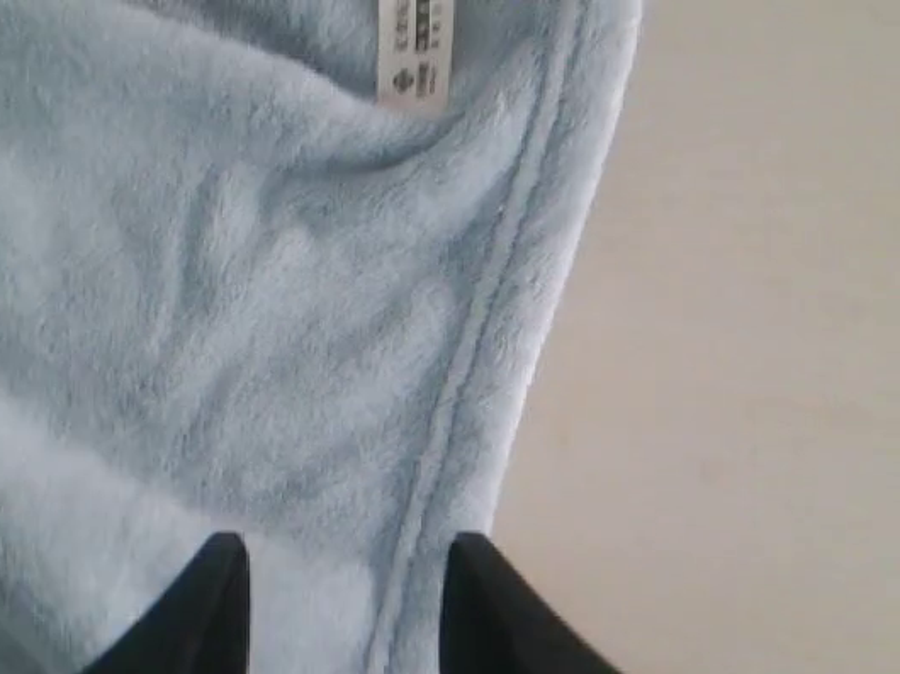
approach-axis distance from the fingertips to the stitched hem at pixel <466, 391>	12.0 cm
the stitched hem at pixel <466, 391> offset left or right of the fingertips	right: 3.4 cm
